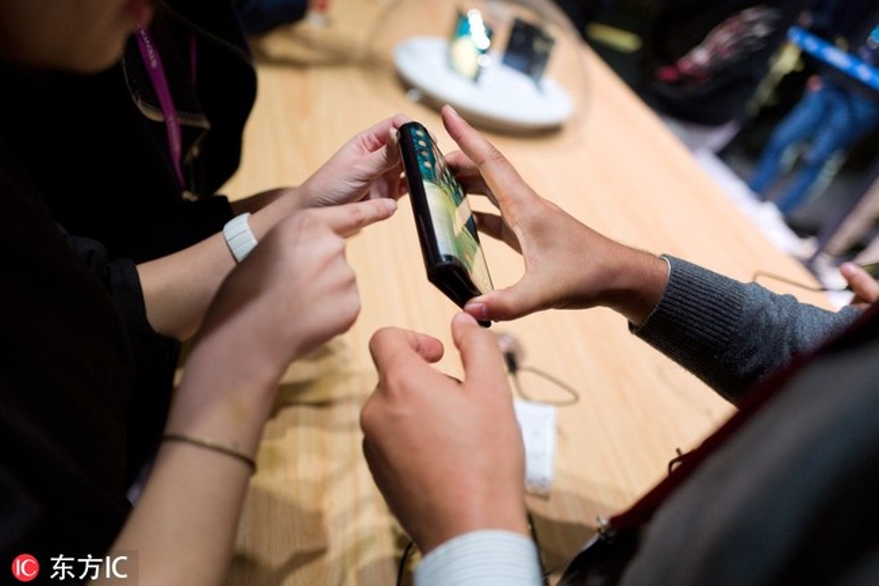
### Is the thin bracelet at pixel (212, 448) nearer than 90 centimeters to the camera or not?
Yep.

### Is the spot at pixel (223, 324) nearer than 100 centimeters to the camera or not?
Yep.

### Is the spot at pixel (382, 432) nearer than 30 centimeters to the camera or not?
Nope.

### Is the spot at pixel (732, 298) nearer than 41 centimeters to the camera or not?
Nope.

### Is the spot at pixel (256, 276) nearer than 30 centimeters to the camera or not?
Nope.

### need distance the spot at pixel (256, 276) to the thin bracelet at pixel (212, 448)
~11.3 centimeters.

